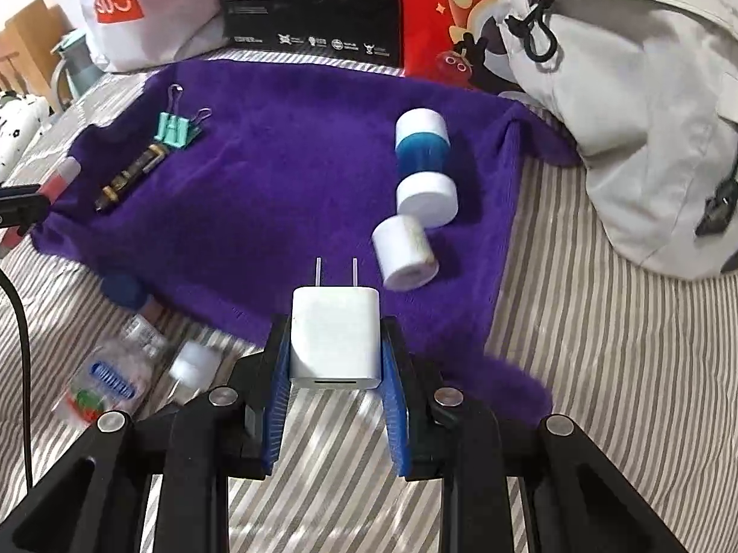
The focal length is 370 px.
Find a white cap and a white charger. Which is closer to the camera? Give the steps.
White cap: pixel (406, 260), depth: about 18.4 cm
White charger: pixel (336, 339), depth: about 10.4 cm
Depths: 10.4 < 18.4
Closer: white charger
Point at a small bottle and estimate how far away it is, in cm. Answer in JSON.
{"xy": [115, 374], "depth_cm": 16.4}
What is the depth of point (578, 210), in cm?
22.3
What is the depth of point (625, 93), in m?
0.148
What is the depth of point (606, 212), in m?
0.195
